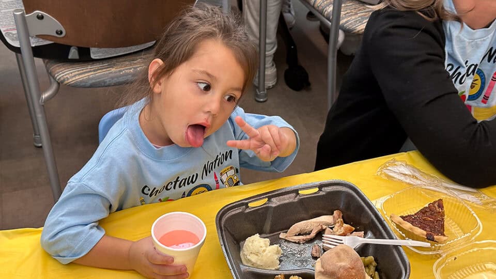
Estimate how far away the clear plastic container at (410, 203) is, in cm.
93.2
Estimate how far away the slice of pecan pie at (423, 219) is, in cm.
87.9
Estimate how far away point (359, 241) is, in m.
0.81
